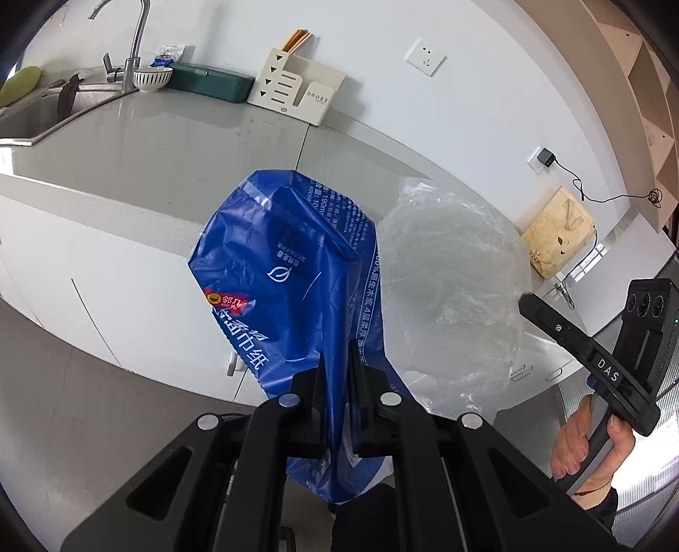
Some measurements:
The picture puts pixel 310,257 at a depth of 10.2 cm.
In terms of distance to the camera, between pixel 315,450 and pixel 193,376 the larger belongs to pixel 193,376.
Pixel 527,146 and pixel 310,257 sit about 103.1 cm from each other.
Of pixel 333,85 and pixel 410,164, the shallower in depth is pixel 333,85.
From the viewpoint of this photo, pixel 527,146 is 67.6 cm away.
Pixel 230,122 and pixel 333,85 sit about 31.3 cm from each other.
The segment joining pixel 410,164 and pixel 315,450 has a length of 85.5 cm.
